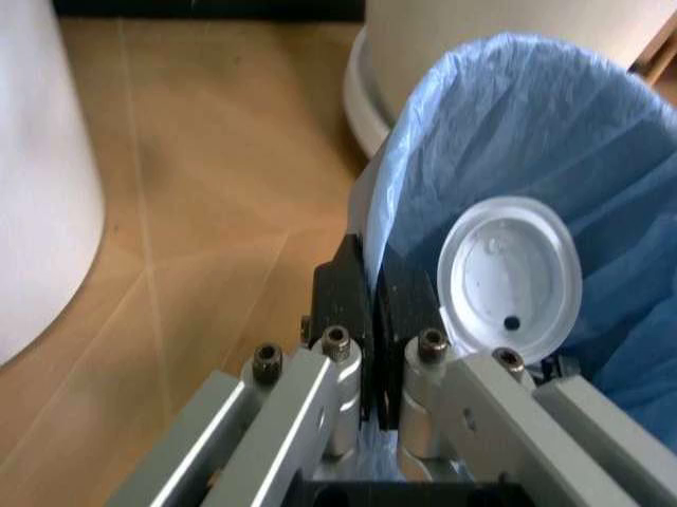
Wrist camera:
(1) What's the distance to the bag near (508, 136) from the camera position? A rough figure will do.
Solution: approximately 193 millimetres
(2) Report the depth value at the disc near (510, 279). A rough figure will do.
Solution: approximately 229 millimetres
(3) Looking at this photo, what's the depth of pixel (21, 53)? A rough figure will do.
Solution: approximately 276 millimetres
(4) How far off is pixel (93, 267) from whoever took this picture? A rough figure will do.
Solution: approximately 441 millimetres
